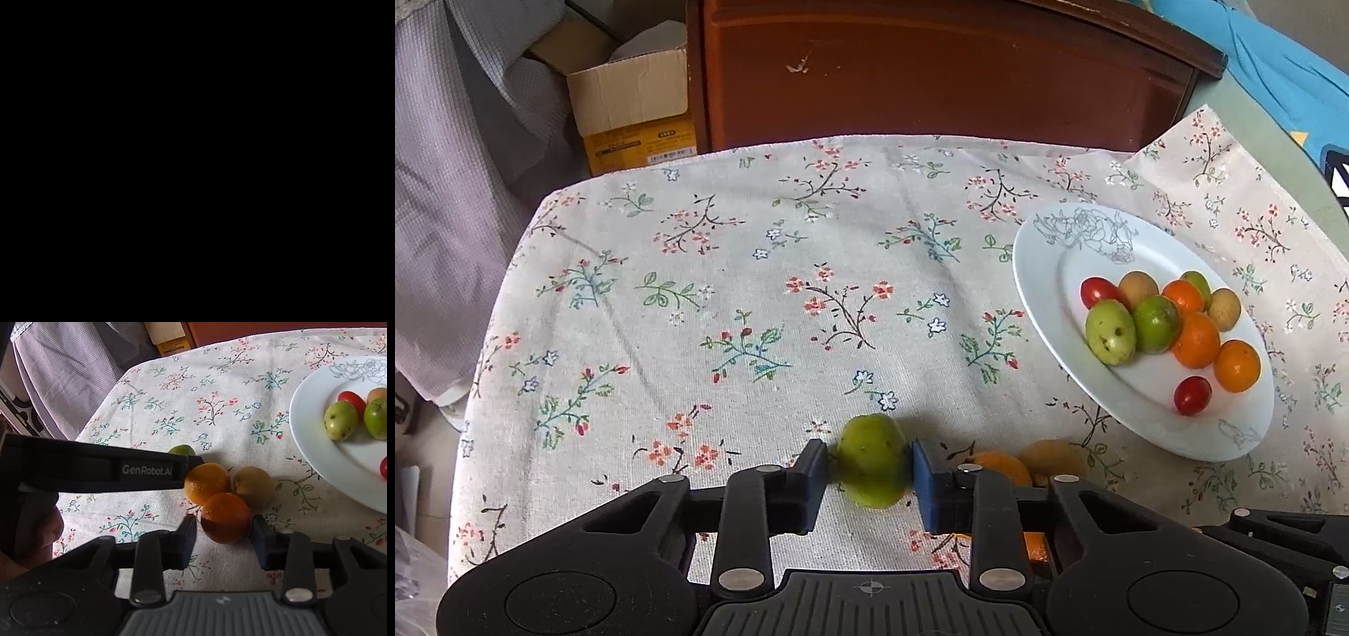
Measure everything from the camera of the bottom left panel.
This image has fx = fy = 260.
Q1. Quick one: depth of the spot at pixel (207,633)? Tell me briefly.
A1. Looking through the camera, the spot at pixel (207,633) is about 1.9 inches away.

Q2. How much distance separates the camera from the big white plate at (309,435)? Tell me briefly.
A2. The big white plate at (309,435) sits 7.2 inches from the camera.

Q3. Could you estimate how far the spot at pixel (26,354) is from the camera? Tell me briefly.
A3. Relative to the camera, the spot at pixel (26,354) sits at a depth of 18.7 inches.

